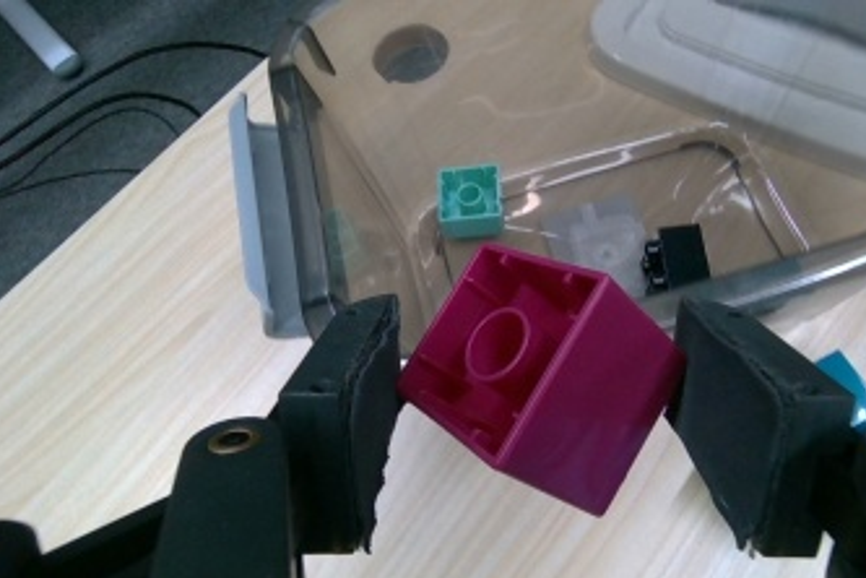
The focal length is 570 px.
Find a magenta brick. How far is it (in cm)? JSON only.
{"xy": [537, 376], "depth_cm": 8.8}
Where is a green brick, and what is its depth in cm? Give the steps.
Position in the image: (472, 199)
Edges: (470, 167), (470, 238)
Size in the image = 238 - 167 = 71 px
Real size ≈ 3.7 cm
Distance = focal length × real size / size in the image = 570 × 3.7 / 71 = 29.7 cm
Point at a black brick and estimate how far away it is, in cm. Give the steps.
Position in the image: (680, 256)
Edges: (640, 264), (704, 251)
Size in the image = √((704 - 640)² + (264 - 251)²) = 65 px
Real size ≈ 3.0 cm
Distance = focal length × real size / size in the image = 570 × 3.0 / 65 = 26.3 cm
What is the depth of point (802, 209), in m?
0.295
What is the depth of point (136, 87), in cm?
129.4
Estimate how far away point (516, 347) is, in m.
0.094
